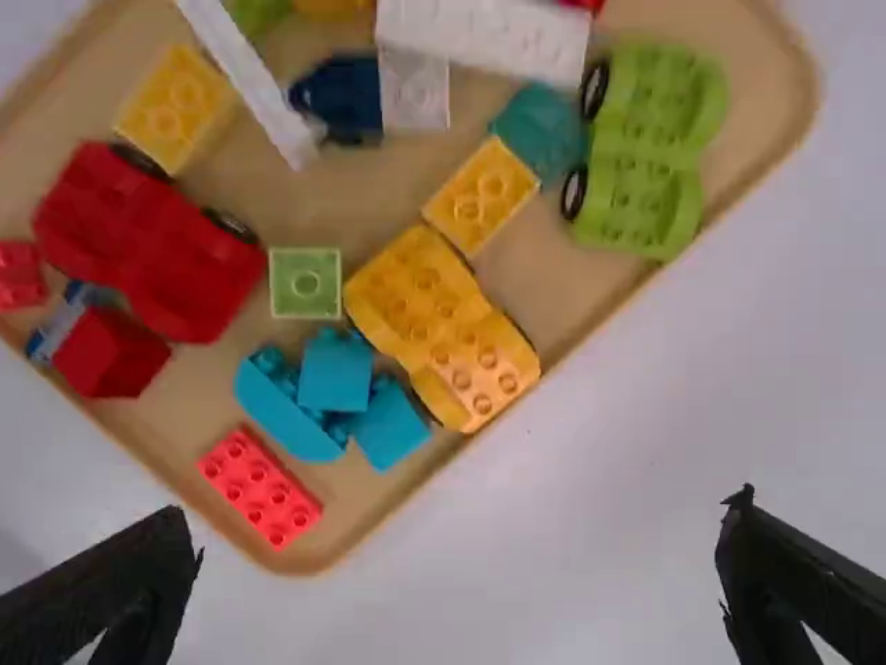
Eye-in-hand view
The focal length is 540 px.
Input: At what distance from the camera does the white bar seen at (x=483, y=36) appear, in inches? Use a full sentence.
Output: In this image, the depth of the white bar seen at (x=483, y=36) is roughly 9.4 in.
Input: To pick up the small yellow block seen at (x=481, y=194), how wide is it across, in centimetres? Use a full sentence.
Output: To grasp the small yellow block seen at (x=481, y=194), the gripper must open about 3.3 cm.
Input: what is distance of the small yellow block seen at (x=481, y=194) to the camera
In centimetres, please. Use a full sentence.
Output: The distance between the lens and the small yellow block seen at (x=481, y=194) is 24.8 cm.
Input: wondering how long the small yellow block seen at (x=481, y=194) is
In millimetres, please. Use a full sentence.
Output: The estimate for the length of the small yellow block seen at (x=481, y=194) is 48 mm.
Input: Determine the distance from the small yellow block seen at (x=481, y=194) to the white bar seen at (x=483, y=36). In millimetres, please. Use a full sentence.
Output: In the real scene, the small yellow block seen at (x=481, y=194) and the white bar seen at (x=483, y=36) are separated by 69 mm, point to point.
